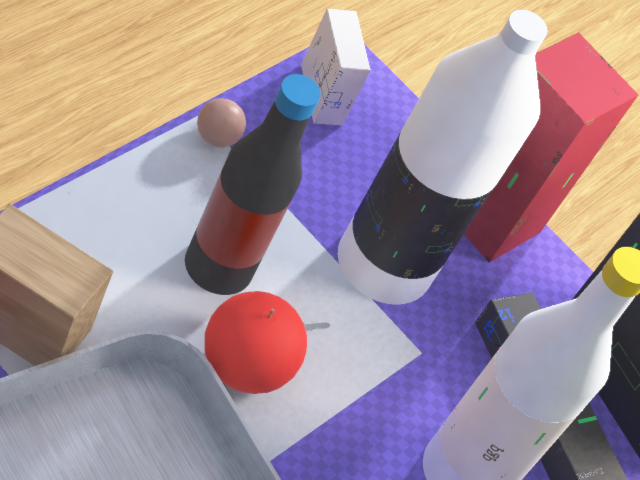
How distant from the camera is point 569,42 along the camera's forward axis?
54.56 inches

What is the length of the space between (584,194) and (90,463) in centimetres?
182.6

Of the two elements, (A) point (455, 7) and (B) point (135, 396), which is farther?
(A) point (455, 7)

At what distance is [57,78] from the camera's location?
106.75 inches

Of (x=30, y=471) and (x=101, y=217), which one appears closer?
(x=30, y=471)

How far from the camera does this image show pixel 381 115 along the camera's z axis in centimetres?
155.4

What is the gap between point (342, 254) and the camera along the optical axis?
1.428m

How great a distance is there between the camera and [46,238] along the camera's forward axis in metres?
1.247

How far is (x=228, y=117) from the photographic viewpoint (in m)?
1.437

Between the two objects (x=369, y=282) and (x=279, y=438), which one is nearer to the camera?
(x=279, y=438)

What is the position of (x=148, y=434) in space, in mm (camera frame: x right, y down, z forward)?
(-132, 150, 1275)

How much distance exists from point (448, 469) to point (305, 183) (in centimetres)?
31.0

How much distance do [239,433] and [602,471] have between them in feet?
0.996

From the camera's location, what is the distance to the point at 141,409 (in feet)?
4.217

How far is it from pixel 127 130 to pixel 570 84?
1.436 metres

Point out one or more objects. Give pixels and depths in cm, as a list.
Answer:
- bottle (535, 382): 118.6 cm

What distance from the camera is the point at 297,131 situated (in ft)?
4.049

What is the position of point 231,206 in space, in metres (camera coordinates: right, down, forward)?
(-0.069, -0.026, 1.291)
